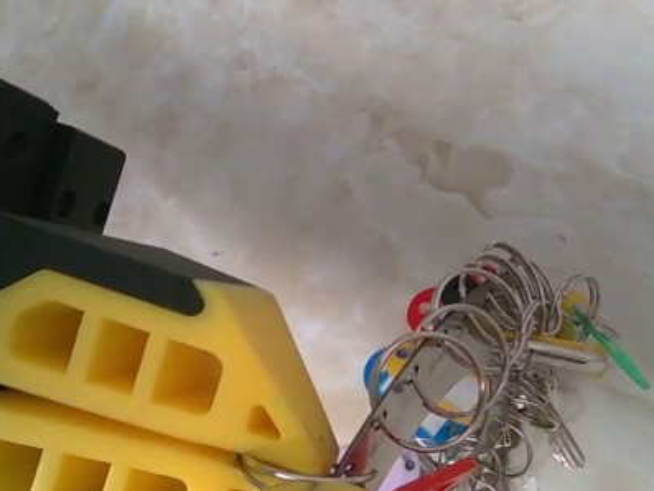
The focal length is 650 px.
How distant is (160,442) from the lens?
10.4 cm

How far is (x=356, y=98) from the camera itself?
31.8cm

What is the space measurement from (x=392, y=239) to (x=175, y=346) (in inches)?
7.43

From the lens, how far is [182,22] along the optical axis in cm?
39.1

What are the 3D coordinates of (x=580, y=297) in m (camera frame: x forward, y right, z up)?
(0.242, 0.094, -0.019)

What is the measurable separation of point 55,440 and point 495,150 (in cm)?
22.3

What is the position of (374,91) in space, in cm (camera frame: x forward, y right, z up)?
(31.5, 2.3, 7.4)

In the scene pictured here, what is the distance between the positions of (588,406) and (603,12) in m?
0.165

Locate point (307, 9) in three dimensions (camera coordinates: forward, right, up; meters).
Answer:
(0.351, -0.011, 0.126)

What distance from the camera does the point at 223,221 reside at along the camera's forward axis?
327 millimetres

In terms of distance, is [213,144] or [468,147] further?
[213,144]

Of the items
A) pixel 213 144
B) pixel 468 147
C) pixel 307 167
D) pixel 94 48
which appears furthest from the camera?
pixel 94 48

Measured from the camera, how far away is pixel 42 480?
3.99 inches

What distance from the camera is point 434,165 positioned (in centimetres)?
28.8

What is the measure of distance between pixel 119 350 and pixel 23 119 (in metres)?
0.061

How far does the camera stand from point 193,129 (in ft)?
1.171

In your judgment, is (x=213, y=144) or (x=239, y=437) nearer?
(x=239, y=437)

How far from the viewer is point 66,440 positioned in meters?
0.102

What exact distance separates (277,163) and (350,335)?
0.098 metres

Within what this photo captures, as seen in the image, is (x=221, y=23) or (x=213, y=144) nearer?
(x=213, y=144)

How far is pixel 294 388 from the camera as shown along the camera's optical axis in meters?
0.110

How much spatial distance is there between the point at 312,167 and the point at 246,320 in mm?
214

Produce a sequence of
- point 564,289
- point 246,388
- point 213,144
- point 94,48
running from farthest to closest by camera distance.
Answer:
1. point 94,48
2. point 213,144
3. point 564,289
4. point 246,388
